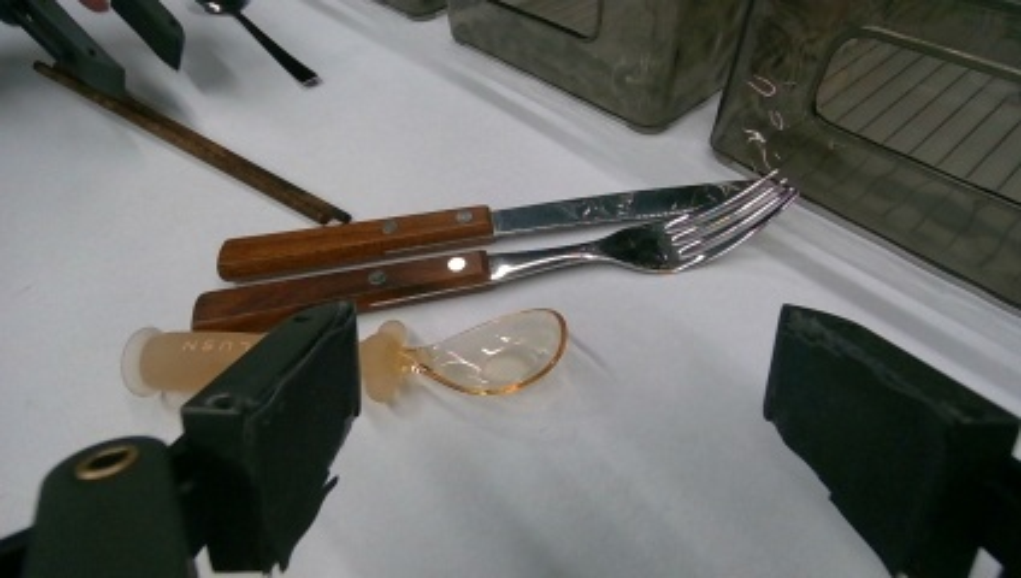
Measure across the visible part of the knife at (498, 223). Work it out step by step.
Real size ≈ 18.7 cm
Endpoints: (216, 262), (734, 192)
Size in the image = √((734 − 216)² + (262 − 192)²) = 523 px
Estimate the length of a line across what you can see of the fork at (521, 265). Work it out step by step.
Real size ≈ 18.7 cm
Endpoints: (211, 329), (779, 213)
Size in the image = √((779 − 211)² + (329 − 213)²) = 580 px
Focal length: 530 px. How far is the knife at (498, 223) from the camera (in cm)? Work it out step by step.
Distance = focal length × real size ÷ size in the image = 530 × 18.7 ÷ 523 = 19.0 cm
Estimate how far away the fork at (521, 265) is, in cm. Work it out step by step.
Distance = focal length × real size ÷ size in the image = 530 × 18.7 ÷ 580 = 17.1 cm
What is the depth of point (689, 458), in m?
0.135
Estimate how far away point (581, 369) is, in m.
0.155
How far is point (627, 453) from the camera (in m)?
0.138
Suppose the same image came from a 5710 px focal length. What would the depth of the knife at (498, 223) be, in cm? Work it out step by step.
Distance = focal length × real size ÷ size in the image = 5710 × 18.7 ÷ 523 = 204.2 cm
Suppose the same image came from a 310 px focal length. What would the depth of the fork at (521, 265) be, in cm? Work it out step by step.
Distance = focal length × real size ÷ size in the image = 310 × 18.7 ÷ 580 = 10.0 cm
